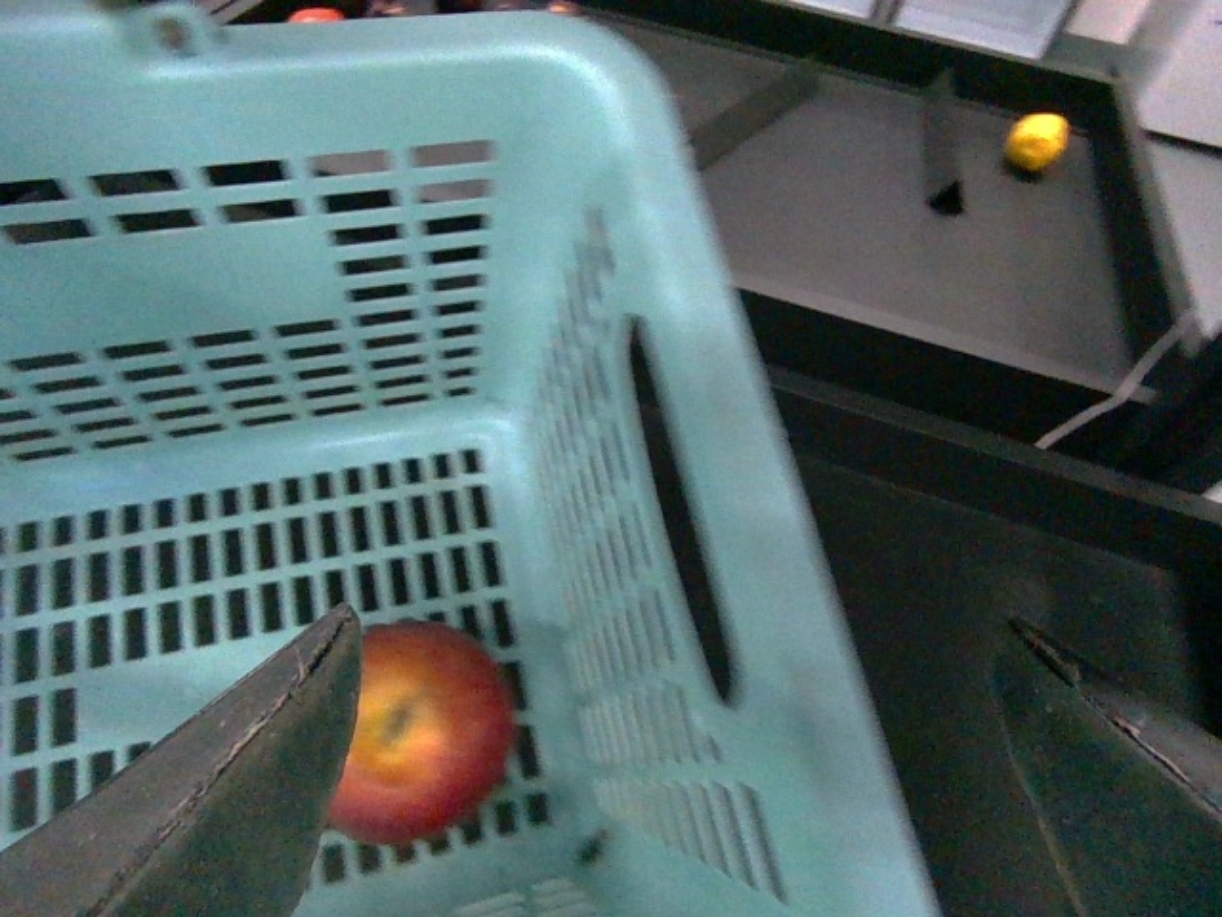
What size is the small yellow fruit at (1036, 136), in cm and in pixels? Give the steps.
True size: about 7.1 cm
Endpoints: (1036, 115), (1036, 170)
Apparent size = 170 - 115 = 55 px
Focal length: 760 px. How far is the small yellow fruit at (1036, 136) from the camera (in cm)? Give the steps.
Depth = focal length * true size / apparent size = 760 * 7.1 / 55 = 98.1 cm
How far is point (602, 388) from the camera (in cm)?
24.7
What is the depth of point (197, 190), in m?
0.218
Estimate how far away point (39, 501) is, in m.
0.316
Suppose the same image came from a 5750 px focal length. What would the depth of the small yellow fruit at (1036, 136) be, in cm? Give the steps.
Depth = focal length * true size / apparent size = 5750 * 7.1 / 55 = 742.3 cm
